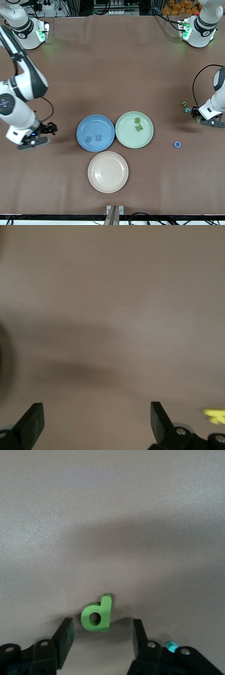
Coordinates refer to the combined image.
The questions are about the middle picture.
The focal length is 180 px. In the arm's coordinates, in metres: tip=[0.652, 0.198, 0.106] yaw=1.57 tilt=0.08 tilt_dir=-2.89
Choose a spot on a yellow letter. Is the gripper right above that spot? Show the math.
Yellow letter: pixel (217, 415)
Going straight down, the gripper lands at: (103, 375)
Offset right in the image ≈ 0.173 m
Offset up in the image ≈ -0.063 m
Image right, in the arm's axes = (cos(yaw), sin(yaw)) = (cos(1.57), sin(1.57)) = (0.001, 1.000)
Image up, in the arm's axes = (-sin(yaw), cos(yaw)) = (-1.000, 0.001)
Move = offset right × image right + offset up × image up = 0.173 × (0.001, 1.000) + (-0.063) × (-1.000, 0.001) = (0.063, 0.173) m
Goal = tip + move = (0.652, 0.198) + (0.063, 0.173) = (0.715, 0.371) m
Distance to move = √(0.063² + 0.173²) = 0.184 m
Lined up (within 0.02 m)? 0.184 ≥ 0.02, so no
